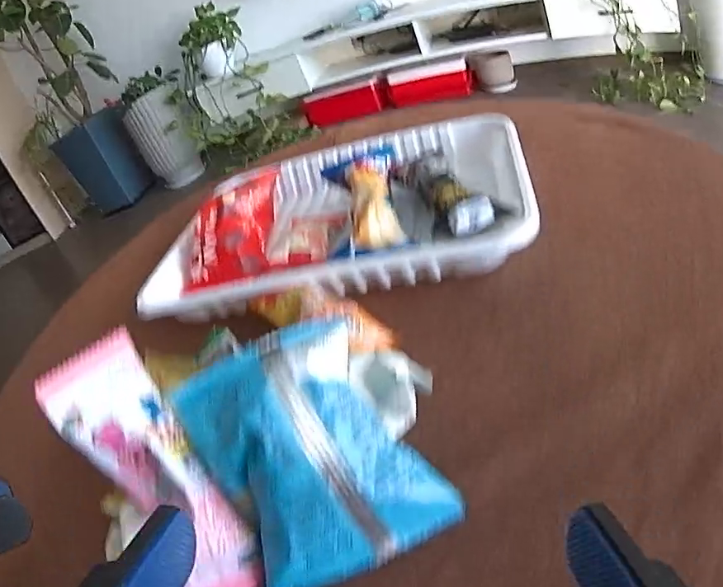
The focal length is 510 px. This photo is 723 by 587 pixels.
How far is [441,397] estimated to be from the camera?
0.220 metres

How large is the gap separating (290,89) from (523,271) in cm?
192.3

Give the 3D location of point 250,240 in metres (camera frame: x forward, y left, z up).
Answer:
(0.359, 0.080, 0.040)

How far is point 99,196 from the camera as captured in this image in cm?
237.5

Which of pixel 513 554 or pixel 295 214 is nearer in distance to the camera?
pixel 513 554

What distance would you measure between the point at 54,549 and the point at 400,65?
81.50 inches

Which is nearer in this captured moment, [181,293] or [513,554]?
[513,554]

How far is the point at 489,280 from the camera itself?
27.2 cm

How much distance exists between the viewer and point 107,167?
221.9 cm

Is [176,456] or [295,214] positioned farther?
[295,214]

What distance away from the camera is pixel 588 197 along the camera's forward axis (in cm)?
30.8

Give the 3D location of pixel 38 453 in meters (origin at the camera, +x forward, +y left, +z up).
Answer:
(0.310, 0.245, -0.109)

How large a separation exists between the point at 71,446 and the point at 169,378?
13.5 cm

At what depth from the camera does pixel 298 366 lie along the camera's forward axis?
7.02 inches

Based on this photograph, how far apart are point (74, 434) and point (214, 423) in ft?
0.178

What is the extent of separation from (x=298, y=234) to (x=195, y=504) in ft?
0.746

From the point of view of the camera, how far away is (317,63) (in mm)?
2021

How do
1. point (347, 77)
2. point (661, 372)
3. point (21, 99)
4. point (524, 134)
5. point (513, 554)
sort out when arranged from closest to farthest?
point (513, 554), point (661, 372), point (524, 134), point (347, 77), point (21, 99)

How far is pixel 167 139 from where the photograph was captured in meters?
2.127

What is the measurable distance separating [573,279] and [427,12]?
178.2 cm

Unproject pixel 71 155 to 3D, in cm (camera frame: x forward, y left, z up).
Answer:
(220.3, 145.5, 75.0)

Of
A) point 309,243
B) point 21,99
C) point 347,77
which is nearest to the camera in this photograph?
point 309,243

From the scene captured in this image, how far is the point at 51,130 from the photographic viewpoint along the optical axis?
7.487 ft
